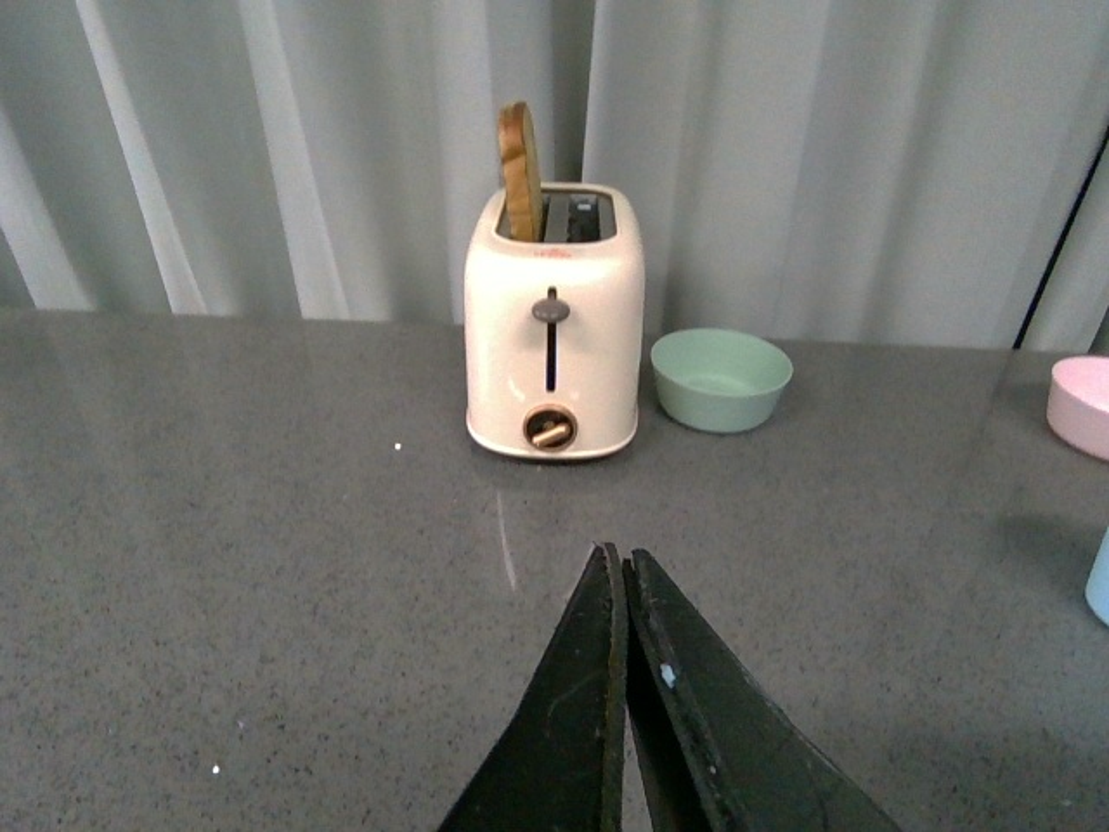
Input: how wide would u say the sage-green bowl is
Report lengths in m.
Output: 0.115 metres
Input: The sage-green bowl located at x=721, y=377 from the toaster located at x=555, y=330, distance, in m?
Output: 0.248 metres
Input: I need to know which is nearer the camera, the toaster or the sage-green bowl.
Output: the toaster
